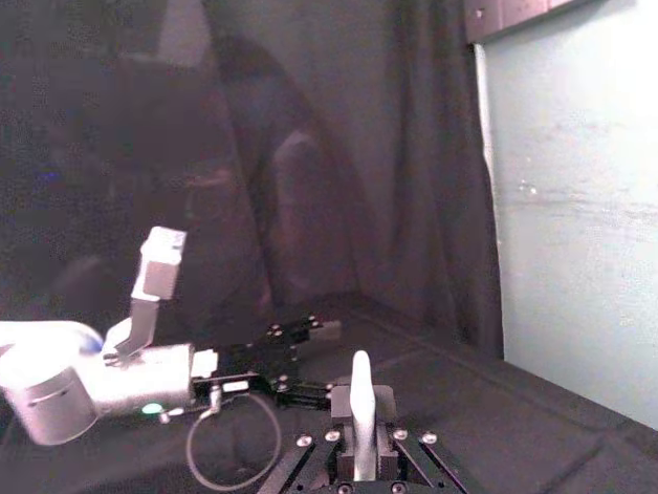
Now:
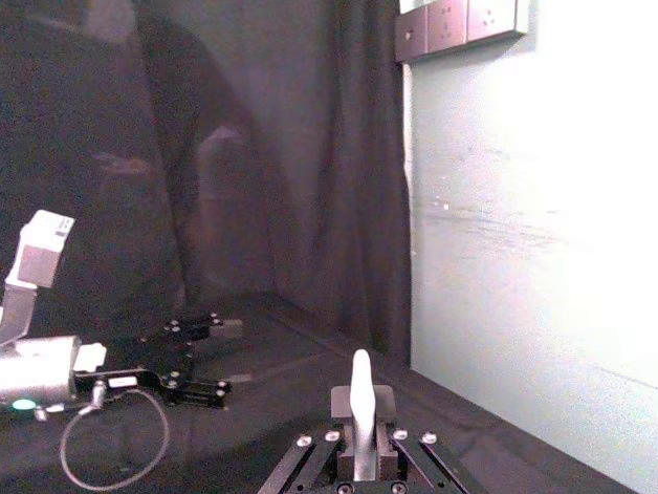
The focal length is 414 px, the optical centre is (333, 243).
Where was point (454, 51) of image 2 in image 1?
[533, 23]
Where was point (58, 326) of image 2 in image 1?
[161, 334]
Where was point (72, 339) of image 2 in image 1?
[188, 346]
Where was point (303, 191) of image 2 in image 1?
[379, 188]
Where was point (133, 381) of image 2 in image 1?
[245, 385]
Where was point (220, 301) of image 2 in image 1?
[305, 303]
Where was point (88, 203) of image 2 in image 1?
[179, 216]
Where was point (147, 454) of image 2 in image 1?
[260, 455]
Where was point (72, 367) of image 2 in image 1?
[190, 373]
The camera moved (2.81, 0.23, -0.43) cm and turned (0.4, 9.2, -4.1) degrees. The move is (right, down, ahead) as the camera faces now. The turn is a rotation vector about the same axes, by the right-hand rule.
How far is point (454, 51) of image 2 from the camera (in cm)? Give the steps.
Match in image 1: (533, 23)
Lens distortion: small
With the camera's turn undone = (533, 23) rotated by (-0.4, -9.2, 4.1) degrees = (470, 52)
Disparity in x = 470 - 454 = 16 px
Pixels from centre = 470 - 333 = 137 px
Depth = (focal length * move right - pixels from centre * move ahead) / disparity = (414 * 2.81 - 137 * (-0.43)) / 16 = (1163.34 - (-58.91)) / 16 = 1222.25 / 16 = 76.4 cm
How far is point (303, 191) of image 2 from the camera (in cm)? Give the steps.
Match in image 1: (379, 188)
Lens distortion: small
With the camera's turn undone = (379, 188) rotated by (-0.4, -9.2, 4.1) degrees = (316, 192)
Disparity in x = 316 - 303 = 13 px
Pixels from centre = 316 - 333 = -17 px
Depth = (focal length * move right - pixels from centre * move ahead) / disparity = (414 * 2.81 - (-17) * (-0.43)) / 13 = (1163.34 - 7.31) / 13 = 1156.03 / 13 = 88.9 cm
